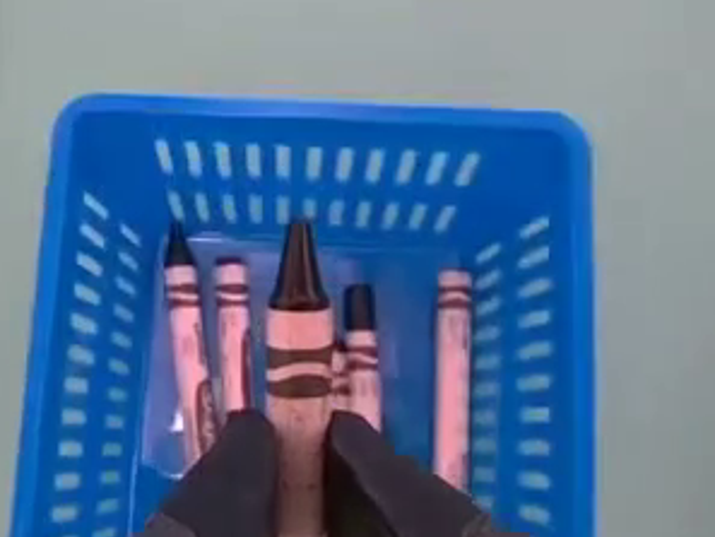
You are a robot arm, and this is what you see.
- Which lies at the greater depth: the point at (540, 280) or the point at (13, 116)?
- the point at (13, 116)
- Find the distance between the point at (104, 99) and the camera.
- approx. 168 mm
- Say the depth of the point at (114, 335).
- approx. 193 mm
